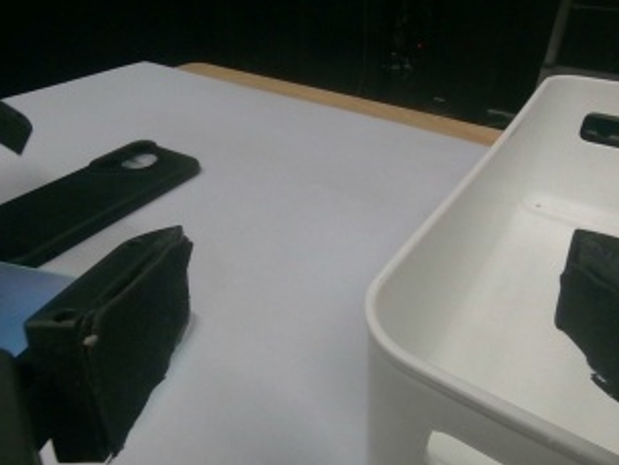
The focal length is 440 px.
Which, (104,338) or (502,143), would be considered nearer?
(104,338)

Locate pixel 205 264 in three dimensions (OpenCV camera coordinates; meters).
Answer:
(-0.065, 0.020, 0.281)

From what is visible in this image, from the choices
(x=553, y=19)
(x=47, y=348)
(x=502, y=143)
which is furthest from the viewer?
(x=553, y=19)

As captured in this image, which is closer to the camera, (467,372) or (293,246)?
(467,372)

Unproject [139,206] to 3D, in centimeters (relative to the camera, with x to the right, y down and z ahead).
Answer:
(-12.7, -2.0, 33.5)

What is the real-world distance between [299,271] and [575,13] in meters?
1.691

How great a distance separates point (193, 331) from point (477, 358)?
0.147 metres

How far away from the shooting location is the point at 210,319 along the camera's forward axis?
24.3cm

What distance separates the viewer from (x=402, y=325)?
0.524ft

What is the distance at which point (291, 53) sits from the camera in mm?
1587

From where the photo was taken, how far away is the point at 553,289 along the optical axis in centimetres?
25.3

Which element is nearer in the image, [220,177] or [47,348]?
[47,348]

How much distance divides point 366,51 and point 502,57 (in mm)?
510

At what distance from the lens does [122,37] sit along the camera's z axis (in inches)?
51.11

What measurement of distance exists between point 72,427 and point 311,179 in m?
0.312

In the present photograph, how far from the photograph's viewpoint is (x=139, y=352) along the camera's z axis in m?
0.078

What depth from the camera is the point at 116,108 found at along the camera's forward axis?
508mm

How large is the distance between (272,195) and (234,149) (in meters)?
0.097

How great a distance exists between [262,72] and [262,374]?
1577 mm

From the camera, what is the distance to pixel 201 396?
20.5 cm

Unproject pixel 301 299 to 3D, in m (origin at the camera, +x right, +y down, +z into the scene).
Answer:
(-0.004, 0.038, 0.254)

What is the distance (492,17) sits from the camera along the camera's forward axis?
1542 mm

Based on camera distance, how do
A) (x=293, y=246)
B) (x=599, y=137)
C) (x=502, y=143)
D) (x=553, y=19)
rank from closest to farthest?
(x=502, y=143), (x=293, y=246), (x=553, y=19), (x=599, y=137)
